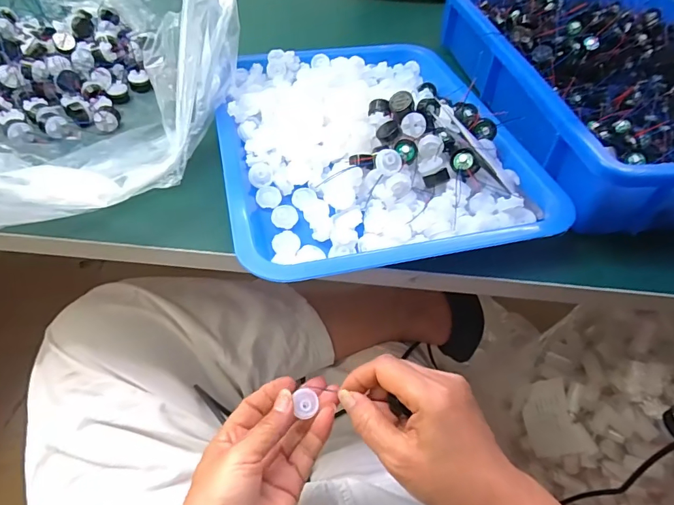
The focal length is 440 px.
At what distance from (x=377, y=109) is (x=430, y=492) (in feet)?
0.984

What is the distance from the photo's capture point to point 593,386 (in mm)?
574

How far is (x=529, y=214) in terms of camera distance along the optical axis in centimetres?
35.0

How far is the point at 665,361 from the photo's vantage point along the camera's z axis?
0.521 meters

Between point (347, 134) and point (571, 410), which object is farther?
point (571, 410)

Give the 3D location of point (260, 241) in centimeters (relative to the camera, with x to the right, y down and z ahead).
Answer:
(-5.8, -0.9, 33.4)

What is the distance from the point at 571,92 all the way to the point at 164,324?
47.9cm

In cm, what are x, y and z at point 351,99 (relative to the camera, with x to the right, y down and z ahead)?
(1.4, -15.0, 43.0)

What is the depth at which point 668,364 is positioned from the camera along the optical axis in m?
0.520

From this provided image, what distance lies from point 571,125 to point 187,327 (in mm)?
386

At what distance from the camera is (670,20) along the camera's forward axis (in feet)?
1.675

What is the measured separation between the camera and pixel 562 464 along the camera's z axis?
1.970 feet

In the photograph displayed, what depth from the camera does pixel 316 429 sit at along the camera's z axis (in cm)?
31.6

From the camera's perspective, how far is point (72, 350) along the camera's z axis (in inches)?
15.76

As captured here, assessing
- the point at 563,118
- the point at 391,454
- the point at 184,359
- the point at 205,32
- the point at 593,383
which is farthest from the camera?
the point at 593,383

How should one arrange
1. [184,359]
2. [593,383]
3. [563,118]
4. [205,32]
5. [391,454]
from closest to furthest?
[391,454], [563,118], [205,32], [184,359], [593,383]

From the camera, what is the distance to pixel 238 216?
1.053 ft

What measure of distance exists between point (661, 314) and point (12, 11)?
0.821 metres

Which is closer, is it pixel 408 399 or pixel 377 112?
pixel 408 399

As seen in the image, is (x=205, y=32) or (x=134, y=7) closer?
(x=205, y=32)

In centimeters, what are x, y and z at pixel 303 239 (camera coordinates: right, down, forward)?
(-2.6, -1.0, 33.8)

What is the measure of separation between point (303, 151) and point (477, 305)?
299 mm

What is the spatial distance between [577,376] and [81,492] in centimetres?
59.0
